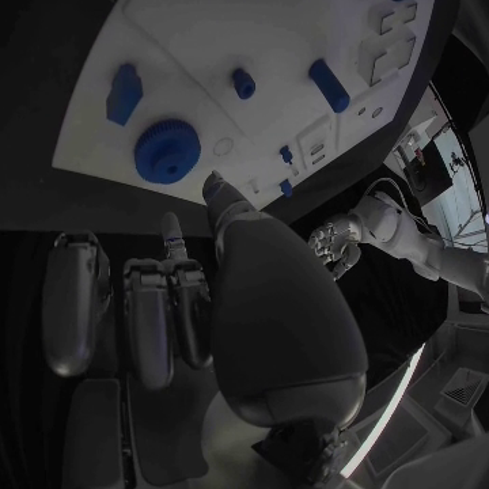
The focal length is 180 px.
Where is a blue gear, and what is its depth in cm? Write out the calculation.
Position in the image: (169, 150)
Edges: (167, 120), (167, 184)
Size in the image = 184 − 120 = 64 px
True size ≈ 5.0 cm
Distance = focal length × true size / size in the image = 180 × 5.0 / 64 = 14.1 cm
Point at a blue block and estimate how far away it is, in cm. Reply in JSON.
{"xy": [125, 93], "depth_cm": 7.8}
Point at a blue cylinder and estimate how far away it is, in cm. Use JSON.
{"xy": [319, 72], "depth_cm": 11.0}
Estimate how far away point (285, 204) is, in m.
0.466
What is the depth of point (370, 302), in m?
0.795
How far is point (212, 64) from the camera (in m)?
0.096
